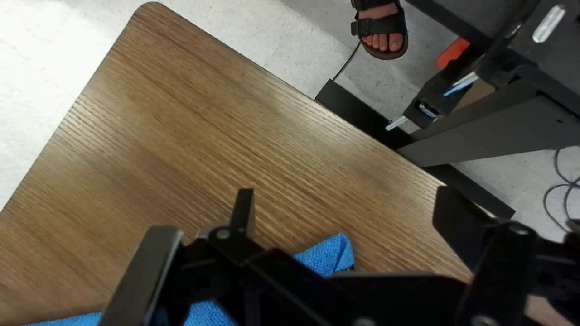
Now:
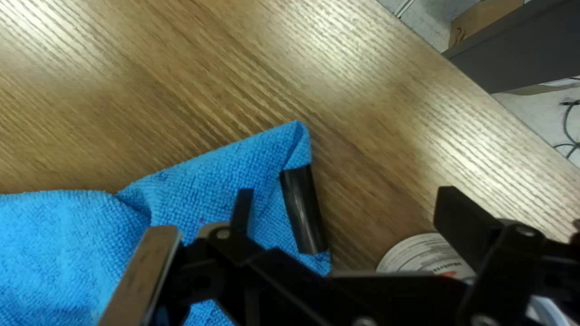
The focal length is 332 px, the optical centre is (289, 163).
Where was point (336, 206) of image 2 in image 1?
hidden
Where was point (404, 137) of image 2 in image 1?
[419, 241]
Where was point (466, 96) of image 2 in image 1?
hidden
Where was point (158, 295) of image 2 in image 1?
on the gripper
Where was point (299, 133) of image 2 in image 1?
[344, 247]
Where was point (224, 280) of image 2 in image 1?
on the gripper
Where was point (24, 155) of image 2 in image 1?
hidden
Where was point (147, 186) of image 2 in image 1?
hidden
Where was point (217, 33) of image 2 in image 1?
[277, 180]
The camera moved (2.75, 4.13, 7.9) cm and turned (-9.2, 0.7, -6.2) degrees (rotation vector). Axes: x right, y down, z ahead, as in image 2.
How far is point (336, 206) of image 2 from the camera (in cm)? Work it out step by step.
Same point in image 1: hidden, so can't triangulate
Depth by eye ≈ 18.4 cm
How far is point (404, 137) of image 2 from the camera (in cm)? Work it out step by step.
Same point in image 1: (419, 241)
Lens distortion: small
Without the rotation = (419, 241) rotated by (9.2, -0.7, 6.2) degrees = (405, 199)
Shift in y = 199 - 137 = 62 px
Pixels from centre = 199 - 163 = 36 px
Depth = (focal length · move down - pixels from centre · move ahead) / shift = (332 · 4.13 - 36 · 7.9) / 62 = (1371.16 - 284.4) / 62 = 1086.76 / 62 = 17.5 cm
